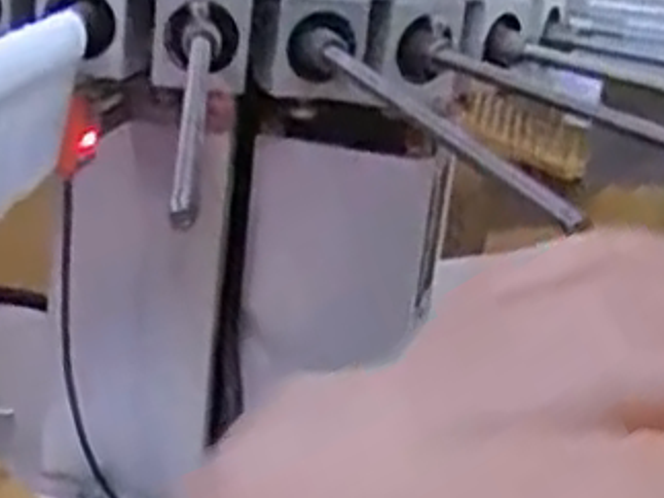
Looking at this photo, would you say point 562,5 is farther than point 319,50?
Yes

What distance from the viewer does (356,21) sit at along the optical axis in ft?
1.806

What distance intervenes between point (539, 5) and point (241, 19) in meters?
0.170

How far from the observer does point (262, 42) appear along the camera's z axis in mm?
537

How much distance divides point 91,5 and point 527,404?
42.1 centimetres

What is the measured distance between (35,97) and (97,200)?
0.724 feet

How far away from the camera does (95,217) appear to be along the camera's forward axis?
2.284 feet

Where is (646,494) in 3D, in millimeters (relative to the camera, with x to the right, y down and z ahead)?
(32, 25, 126)

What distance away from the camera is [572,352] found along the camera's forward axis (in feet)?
0.454

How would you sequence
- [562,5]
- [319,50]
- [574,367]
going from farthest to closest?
1. [562,5]
2. [319,50]
3. [574,367]

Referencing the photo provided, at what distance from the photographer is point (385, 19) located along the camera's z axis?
543 millimetres

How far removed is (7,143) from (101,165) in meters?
0.192

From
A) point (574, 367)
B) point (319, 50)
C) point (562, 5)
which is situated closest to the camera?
point (574, 367)

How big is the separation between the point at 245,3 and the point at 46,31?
0.088 metres

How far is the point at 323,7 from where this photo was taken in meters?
0.533

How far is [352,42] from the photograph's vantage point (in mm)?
537

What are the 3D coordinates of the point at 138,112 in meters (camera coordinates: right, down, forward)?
(-0.099, -0.070, 0.628)

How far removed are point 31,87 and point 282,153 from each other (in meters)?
0.239

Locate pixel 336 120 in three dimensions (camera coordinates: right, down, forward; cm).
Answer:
(0.2, -7.1, 67.5)

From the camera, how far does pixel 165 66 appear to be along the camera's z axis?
53.1 centimetres

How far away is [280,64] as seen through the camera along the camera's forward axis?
55.1cm
